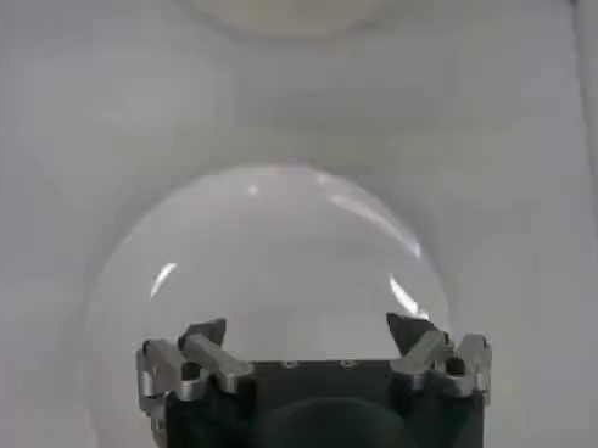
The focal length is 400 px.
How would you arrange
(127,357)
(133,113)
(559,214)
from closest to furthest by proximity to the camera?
(127,357), (133,113), (559,214)

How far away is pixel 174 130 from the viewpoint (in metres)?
0.365

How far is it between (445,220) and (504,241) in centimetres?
6.7

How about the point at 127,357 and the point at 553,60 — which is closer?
the point at 127,357

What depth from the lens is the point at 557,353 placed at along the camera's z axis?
0.398m

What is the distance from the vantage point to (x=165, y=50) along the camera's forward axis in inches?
14.67

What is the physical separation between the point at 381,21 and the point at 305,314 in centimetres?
30.6

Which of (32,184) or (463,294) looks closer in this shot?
(32,184)

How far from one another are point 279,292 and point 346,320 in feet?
0.221

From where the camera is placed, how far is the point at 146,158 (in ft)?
1.174

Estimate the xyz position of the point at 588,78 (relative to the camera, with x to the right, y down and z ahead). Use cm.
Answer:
(31.6, -15.9, 43.8)

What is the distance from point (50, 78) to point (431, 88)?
0.366 meters

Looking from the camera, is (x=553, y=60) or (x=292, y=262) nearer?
(x=292, y=262)

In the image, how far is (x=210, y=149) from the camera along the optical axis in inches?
14.49

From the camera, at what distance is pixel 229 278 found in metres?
0.351

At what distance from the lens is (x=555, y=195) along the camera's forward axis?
1.376 feet

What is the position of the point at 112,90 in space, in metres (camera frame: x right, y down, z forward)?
(-0.171, -0.122, 0.360)

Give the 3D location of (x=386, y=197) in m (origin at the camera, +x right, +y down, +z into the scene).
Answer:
(0.085, -0.025, 0.390)

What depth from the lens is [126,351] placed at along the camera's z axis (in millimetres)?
323

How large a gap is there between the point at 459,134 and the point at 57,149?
385 mm

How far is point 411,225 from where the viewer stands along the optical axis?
0.390 m

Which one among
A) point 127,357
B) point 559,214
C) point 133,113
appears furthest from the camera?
point 559,214

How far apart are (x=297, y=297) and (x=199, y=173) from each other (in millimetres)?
145
